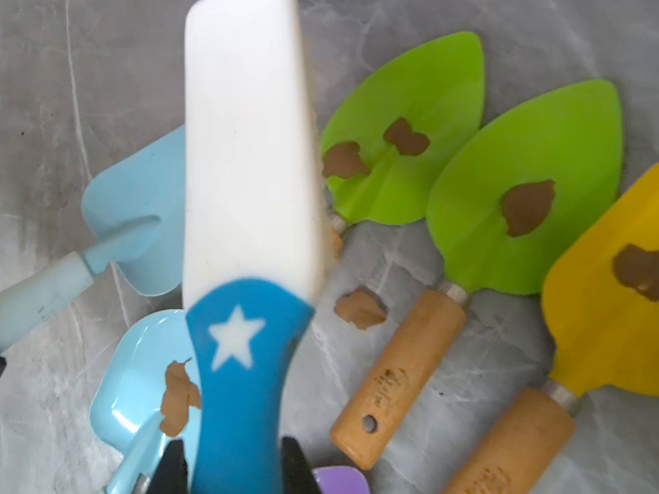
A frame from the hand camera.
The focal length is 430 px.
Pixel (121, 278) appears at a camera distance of 9.8in.
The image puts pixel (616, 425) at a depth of 9.0in.
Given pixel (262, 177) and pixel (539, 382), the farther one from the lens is pixel (539, 382).
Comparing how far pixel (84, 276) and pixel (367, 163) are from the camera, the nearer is pixel (84, 276).
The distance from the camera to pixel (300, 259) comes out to 3.6in.
